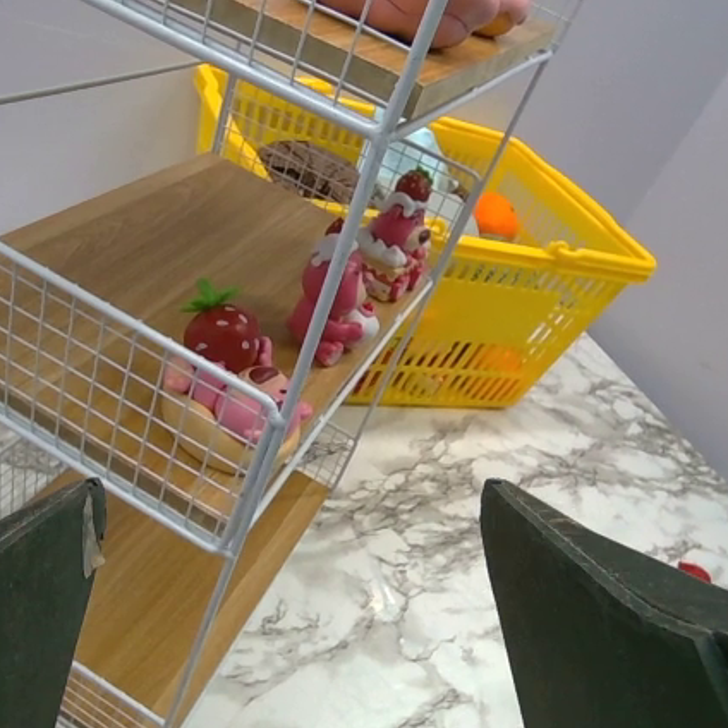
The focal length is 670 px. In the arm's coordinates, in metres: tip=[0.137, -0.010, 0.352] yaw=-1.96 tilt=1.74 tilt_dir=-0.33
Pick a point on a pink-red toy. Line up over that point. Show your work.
Pink-red toy: at (395, 241)
Going straight down, the gripper lands: below the image
Error right in the image ~ 0.070 m
Error up in the image ~ 0.272 m
Image right, in the arm's axes = (cos(yaw), sin(yaw)) = (cos(-1.96), sin(-1.96)) = (-0.379, -0.925)
Image up, in the arm's axes = (-sin(yaw), cos(yaw)) = (0.925, -0.379)
Move = error right * image right + error up * image up = 0.070 * (-0.379, -0.925) + 0.272 * (0.925, -0.379) = (0.225, -0.168) m
New position = tip + move = (0.137, -0.010) + (0.225, -0.168) = (0.362, -0.178) m
Distance to move = sqrt(0.225**2 + (-0.168)**2) = 0.281 m
Lined up before the move (within 0.02 m)? 0.281 >= 0.02, so no
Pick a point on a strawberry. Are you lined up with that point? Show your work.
Strawberry: at (224, 332)
Going straight down, the gripper lands: below the image
Error right in the image ~ -0.019 m
Error up in the image ~ 0.120 m
Image right, in the arm's axes = (cos(yaw), sin(yaw)) = (cos(-1.96), sin(-1.96)) = (-0.379, -0.925)
Image up, in the arm's axes = (-sin(yaw), cos(yaw)) = (0.925, -0.379)
Move = error right * image right + error up * image up = -0.019 * (-0.379, -0.925) + 0.120 * (0.925, -0.379) = (0.118, -0.028) m
New position = tip + move = (0.137, -0.010) + (0.118, -0.028) = (0.255, -0.038) m
Distance to move = sqrt(0.118**2 + (-0.028)**2) = 0.121 m
Lined up (within 0.02 m)? 0.121 >= 0.02, so no
